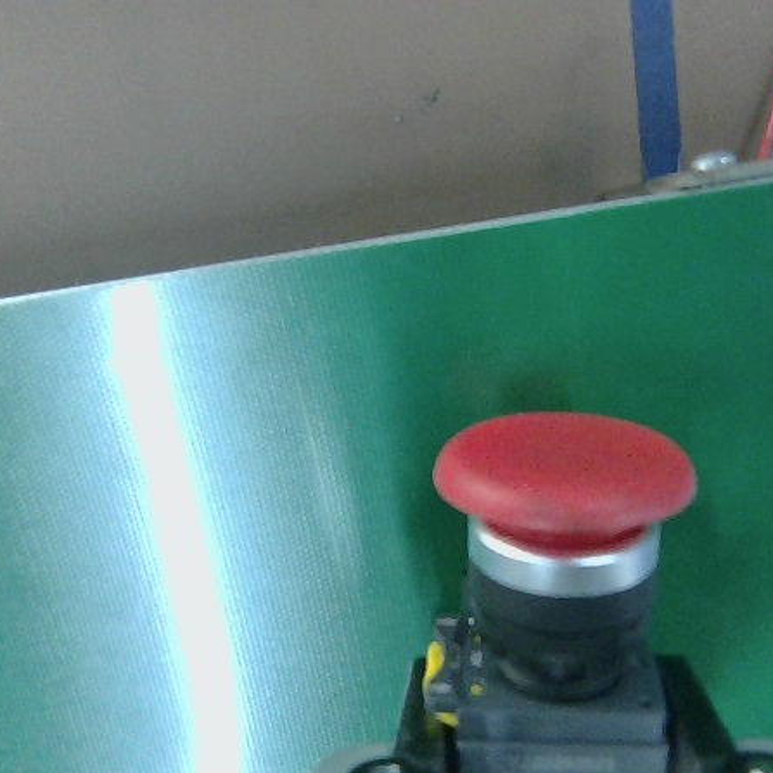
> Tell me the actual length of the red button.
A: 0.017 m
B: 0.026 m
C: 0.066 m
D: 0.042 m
D
